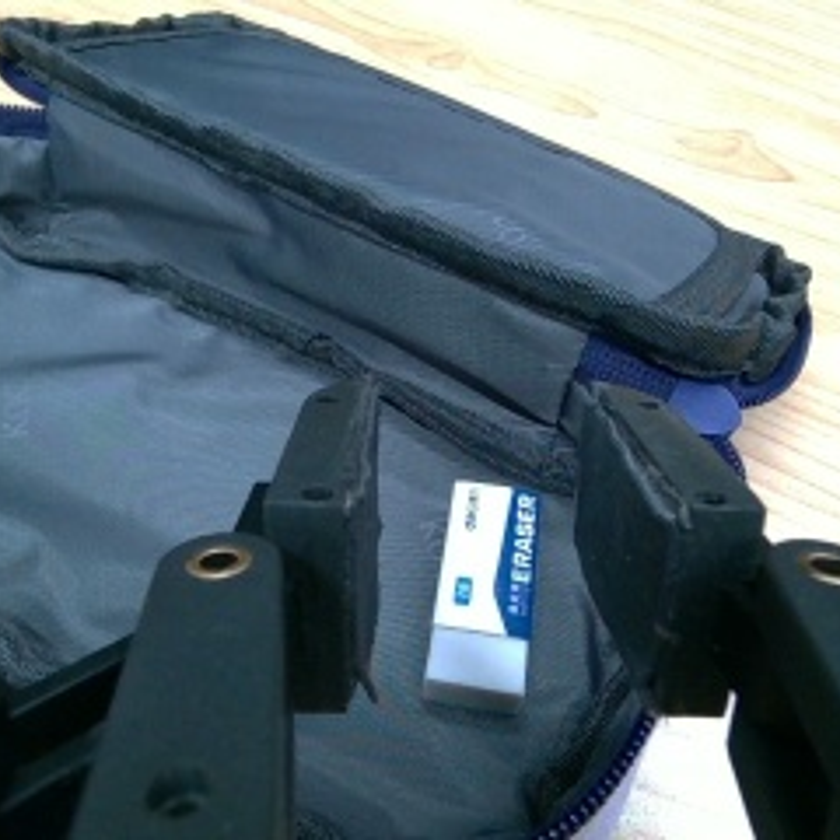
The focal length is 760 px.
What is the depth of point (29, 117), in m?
0.194
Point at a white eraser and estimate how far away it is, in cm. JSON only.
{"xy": [488, 561], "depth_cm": 14.4}
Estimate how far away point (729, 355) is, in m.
0.138
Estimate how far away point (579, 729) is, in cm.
13.3
